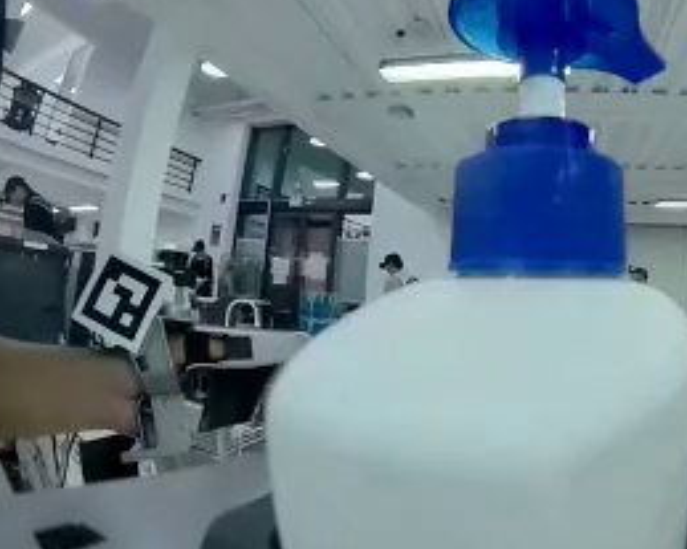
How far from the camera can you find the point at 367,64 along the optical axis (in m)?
2.85

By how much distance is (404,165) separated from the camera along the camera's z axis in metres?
5.08

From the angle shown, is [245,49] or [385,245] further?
[385,245]

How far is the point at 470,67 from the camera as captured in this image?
6.809 ft

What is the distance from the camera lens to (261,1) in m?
2.32

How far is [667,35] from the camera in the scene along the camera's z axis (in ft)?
5.21

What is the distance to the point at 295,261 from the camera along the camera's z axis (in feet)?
27.96

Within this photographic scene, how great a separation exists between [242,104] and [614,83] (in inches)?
322.36

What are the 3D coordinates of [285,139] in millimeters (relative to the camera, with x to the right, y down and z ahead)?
(-1368, -2852, 8949)

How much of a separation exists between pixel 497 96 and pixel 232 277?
7252 millimetres

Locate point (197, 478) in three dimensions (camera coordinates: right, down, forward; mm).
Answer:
(-978, 1242, 2590)

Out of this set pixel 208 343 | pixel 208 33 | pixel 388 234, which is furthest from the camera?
pixel 388 234

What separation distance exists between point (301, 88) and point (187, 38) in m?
1.28

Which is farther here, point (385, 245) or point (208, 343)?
point (385, 245)

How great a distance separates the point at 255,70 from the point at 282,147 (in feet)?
20.03

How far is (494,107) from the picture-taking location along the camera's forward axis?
10.040 ft

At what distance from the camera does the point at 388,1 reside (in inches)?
82.33
